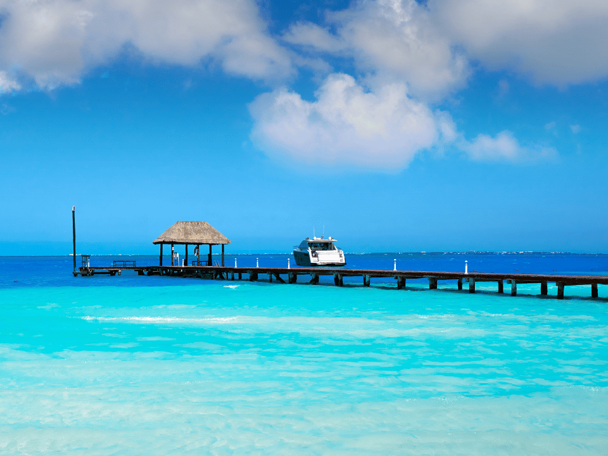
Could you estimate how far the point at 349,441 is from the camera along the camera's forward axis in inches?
275

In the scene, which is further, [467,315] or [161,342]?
[467,315]

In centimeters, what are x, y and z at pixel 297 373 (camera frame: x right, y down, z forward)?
(-13, 237, 1044)

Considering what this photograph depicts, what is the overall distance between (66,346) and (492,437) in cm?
917

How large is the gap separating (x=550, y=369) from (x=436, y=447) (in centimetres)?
547

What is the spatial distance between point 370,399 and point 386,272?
23.6 meters

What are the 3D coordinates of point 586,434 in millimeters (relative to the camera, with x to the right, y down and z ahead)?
(3069, 2292, 7587)

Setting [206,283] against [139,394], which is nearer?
[139,394]

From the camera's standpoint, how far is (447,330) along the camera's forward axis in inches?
654

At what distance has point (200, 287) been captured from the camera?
35.0m

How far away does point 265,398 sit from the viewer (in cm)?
868

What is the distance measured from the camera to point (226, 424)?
741 cm

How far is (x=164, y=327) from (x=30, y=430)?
967cm

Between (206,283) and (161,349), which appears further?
(206,283)

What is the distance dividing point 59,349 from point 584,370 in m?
9.83

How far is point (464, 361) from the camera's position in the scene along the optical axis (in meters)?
12.0

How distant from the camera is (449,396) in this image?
9.14 meters

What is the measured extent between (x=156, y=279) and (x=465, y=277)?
2229 centimetres

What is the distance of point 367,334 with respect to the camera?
15.5 meters

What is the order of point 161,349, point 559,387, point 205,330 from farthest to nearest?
point 205,330 → point 161,349 → point 559,387

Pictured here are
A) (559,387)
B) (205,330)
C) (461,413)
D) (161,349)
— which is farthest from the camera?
(205,330)

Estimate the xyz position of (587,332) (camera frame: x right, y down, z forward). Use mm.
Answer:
(6674, 2517, 16427)

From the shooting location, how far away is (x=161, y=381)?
969 cm
